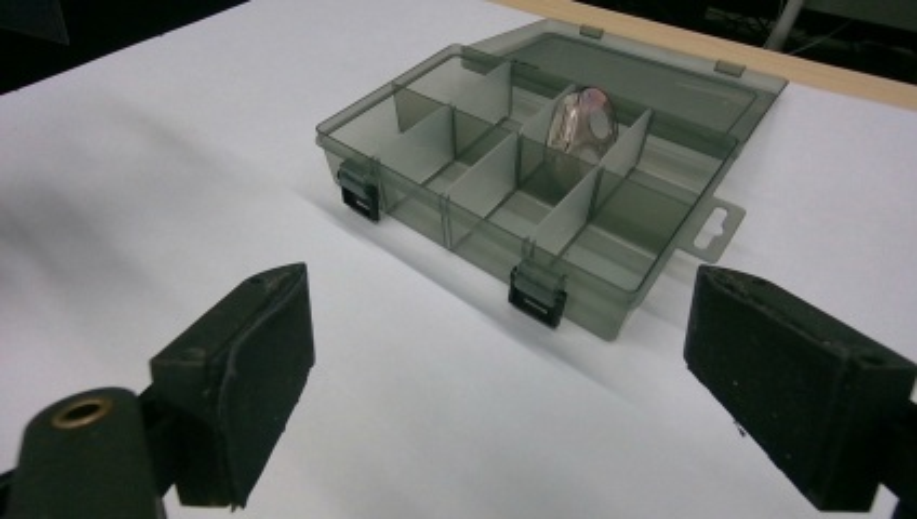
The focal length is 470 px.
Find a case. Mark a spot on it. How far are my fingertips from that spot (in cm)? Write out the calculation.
Where the fingertips would meet: pixel (494, 286), depth ≈ 11.2 cm
Case: pixel (567, 221), depth ≈ 23.5 cm
Forward = object depth − fingertip depth = 23.5 − 11.2 = 12.3 cm
Right of the fingertips ≈ 4.6 cm
Down from the fingertips ≈ -2.5 cm
Total distance = √(forward² + right² + down²) = √(12.3² + 4.6² + (-2.5)²) = 13.4 cm
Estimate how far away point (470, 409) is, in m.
0.20
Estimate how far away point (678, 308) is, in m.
0.23
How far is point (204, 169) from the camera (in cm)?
31.2
